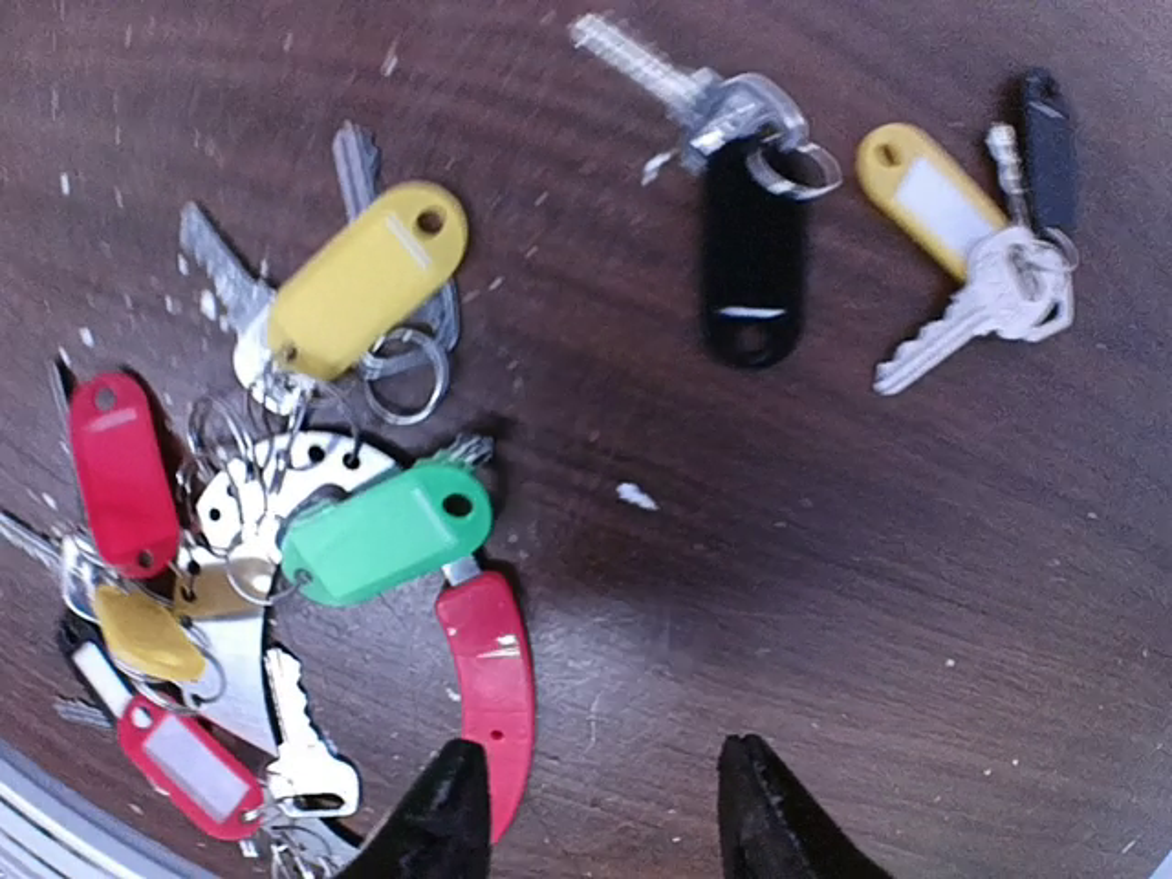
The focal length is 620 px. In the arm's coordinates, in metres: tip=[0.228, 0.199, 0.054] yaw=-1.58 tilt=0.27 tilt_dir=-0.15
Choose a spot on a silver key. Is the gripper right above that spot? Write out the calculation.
Silver key: at (718, 110)
Going straight down, the gripper lands at: (594, 647)
Error right in the picture ≈ 0.028 m
Error up in the picture ≈ 0.117 m
Picture right, in the arm's axes = (cos(yaw), sin(yaw)) = (cos(-1.58), sin(-1.58)) = (-0.009, -1.000)
Picture up, in the arm's axes = (-sin(yaw), cos(yaw)) = (1.000, -0.009)
Move = error right * picture right + error up * picture up = 0.028 * (-0.009, -1.000) + 0.117 * (1.000, -0.009) = (0.117, -0.029) m
New position = tip + move = (0.228, 0.199) + (0.117, -0.029) = (0.345, 0.170) m
Length of the move = sqrt(0.117^2 + (-0.029)^2) = 0.121 m
Lined up (within 0.02 m)? 0.121 >= 0.02, so no
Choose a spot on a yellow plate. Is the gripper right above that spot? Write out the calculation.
Yellow plate: at (918, 184)
Going straight down, the gripper lands at: (594, 647)
Error right in the picture ≈ 0.074 m
Error up in the picture ≈ 0.105 m
Picture right, in the arm's axes = (cos(yaw), sin(yaw)) = (cos(-1.58), sin(-1.58)) = (-0.009, -1.000)
Picture up, in the arm's axes = (-sin(yaw), cos(yaw)) = (1.000, -0.009)
Move = error right * picture right + error up * picture up = 0.074 * (-0.009, -1.000) + 0.105 * (1.000, -0.009) = (0.104, -0.075) m
New position = tip + move = (0.228, 0.199) + (0.104, -0.075) = (0.332, 0.124) m
Length of the move = sqrt(0.104^2 + (-0.075)^2) = 0.128 m
Lined up (within 0.02 m)? 0.128 >= 0.02, so no
